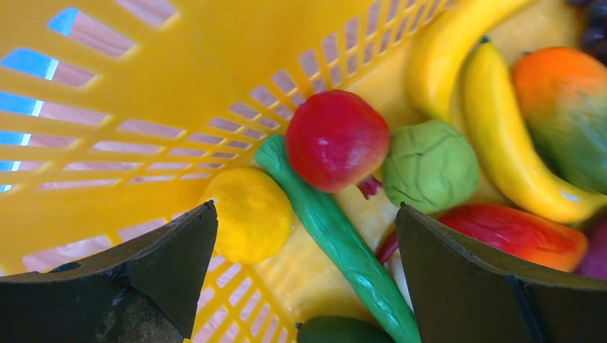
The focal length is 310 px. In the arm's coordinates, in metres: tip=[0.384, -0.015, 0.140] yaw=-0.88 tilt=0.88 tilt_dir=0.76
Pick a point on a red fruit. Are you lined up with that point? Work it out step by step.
Red fruit: pixel (338, 132)
Going straight down, the gripper lands at: (316, 194)
Error right in the image ≈ 0.015 m
Error up in the image ≈ 0.043 m
Image right, in the arm's axes = (cos(yaw), sin(yaw)) = (cos(-0.88), sin(-0.88)) = (0.637, -0.771)
Image up, in the arm's axes = (-sin(yaw), cos(yaw)) = (0.771, 0.637)
Move = error right × image right + error up × image up = 0.015 × (0.637, -0.771) + 0.043 × (0.771, 0.637) = (0.043, 0.016) m
Goal = tip + move = (0.384, -0.015) + (0.043, 0.016) = (0.427, 0.001) m
Length of the move = √(0.043² + 0.016²) = 0.046 m
Lined up (within 0.02 m)? 0.046 ≥ 0.02, so no
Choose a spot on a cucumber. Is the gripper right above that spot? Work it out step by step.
Cucumber: pixel (325, 329)
Going straight down, the gripper lands at: (316, 194)
Error right in the image ≈ 0.008 m
Error up in the image ≈ -0.109 m
Image right, in the arm's axes = (cos(yaw), sin(yaw)) = (cos(-0.88), sin(-0.88)) = (0.637, -0.771)
Image up, in the arm's axes = (-sin(yaw), cos(yaw)) = (0.771, 0.637)
Move = error right × image right + error up × image up = 0.008 × (0.637, -0.771) + (-0.109) × (0.771, 0.637) = (-0.079, -0.076) m
Goal = tip + move = (0.384, -0.015) + (-0.079, -0.076) = (0.305, -0.091) m
Length of the move = √((-0.079)² + (-0.076)²) = 0.110 m
Lined up (within 0.02 m)? 0.110 ≥ 0.02, so no
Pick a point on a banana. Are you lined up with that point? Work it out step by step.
Banana: pixel (519, 174)
Going straight down, the gripper lands at: (316, 194)
Error right in the image ≈ 0.151 m
Error up in the image ≈ 0.018 m
Image right, in the arm's axes = (cos(yaw), sin(yaw)) = (cos(-0.88), sin(-0.88)) = (0.637, -0.771)
Image up, in the arm's axes = (-sin(yaw), cos(yaw)) = (0.771, 0.637)
Move = error right × image right + error up × image up = 0.151 × (0.637, -0.771) + 0.018 × (0.771, 0.637) = (0.110, -0.105) m
Goal = tip + move = (0.384, -0.015) + (0.110, -0.105) = (0.494, -0.120) m
Length of the move = √(0.110² + (-0.105)²) = 0.152 m
Lined up (within 0.02 m)? 0.152 ≥ 0.02, so no
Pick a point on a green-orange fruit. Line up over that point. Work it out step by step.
Green-orange fruit: pixel (559, 76)
Going straight down, the gripper lands at: (316, 194)
Error right in the image ≈ 0.163 m
Error up in the image ≈ 0.084 m
Image right, in the arm's axes = (cos(yaw), sin(yaw)) = (cos(-0.88), sin(-0.88)) = (0.637, -0.771)
Image up, in the arm's axes = (-sin(yaw), cos(yaw)) = (0.771, 0.637)
Move = error right × image right + error up × image up = 0.163 × (0.637, -0.771) + 0.084 × (0.771, 0.637) = (0.169, -0.072) m
Goal = tip + move = (0.384, -0.015) + (0.169, -0.072) = (0.553, -0.087) m
Length of the move = √(0.169² + (-0.072)²) = 0.184 m
Lined up to begin with (within 0.02 m)? 0.184 ≥ 0.02, so no
